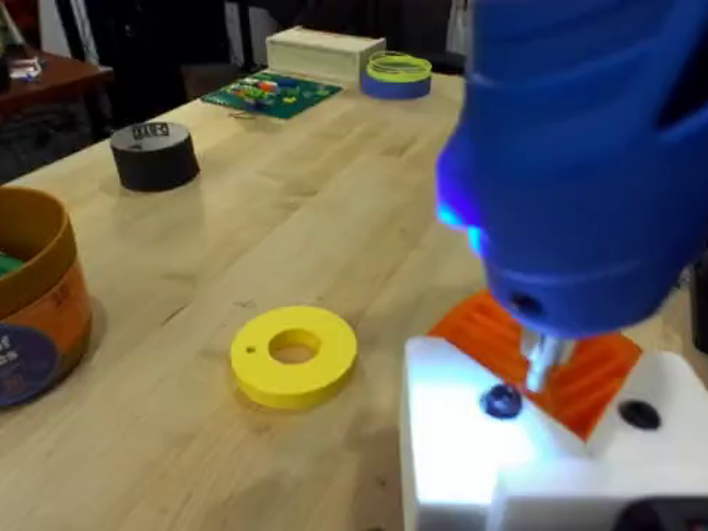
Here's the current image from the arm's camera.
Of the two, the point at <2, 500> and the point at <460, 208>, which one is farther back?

point at <2, 500>

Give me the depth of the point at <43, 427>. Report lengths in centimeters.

34.8

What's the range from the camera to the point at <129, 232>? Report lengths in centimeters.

53.5

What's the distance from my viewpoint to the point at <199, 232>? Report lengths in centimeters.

53.4

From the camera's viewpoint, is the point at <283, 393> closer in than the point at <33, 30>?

yes

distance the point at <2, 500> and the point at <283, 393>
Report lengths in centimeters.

16.3

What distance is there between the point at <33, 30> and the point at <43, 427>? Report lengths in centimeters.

351.6

